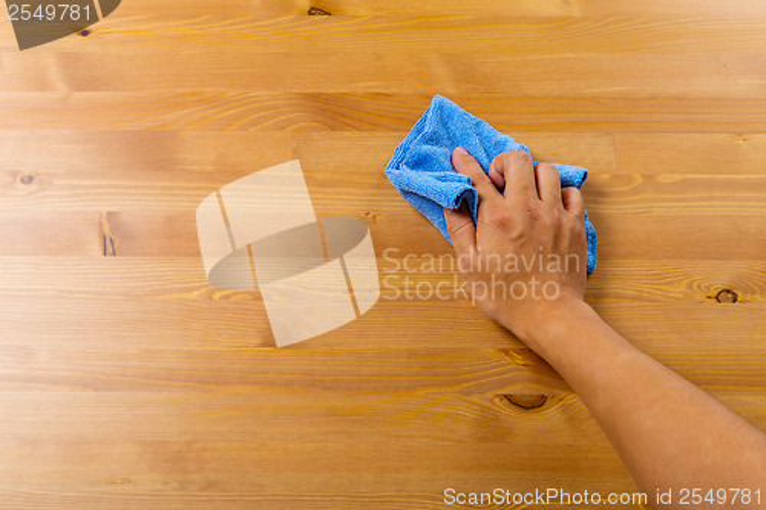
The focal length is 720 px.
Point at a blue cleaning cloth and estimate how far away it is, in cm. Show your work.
Pixel: (438, 172)
Opposite edges: (399, 146), (587, 213)
Span in pixels = sqrt((587 - 399)^2 + (213 - 146)^2) = 200 px
True span: about 15.5 cm
Distance = focal length * true span / span in pixels = 720 * 15.5 / 200 = 55.8 cm
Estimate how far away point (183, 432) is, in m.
0.52
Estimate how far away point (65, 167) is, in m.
0.57
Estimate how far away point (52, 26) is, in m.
0.61
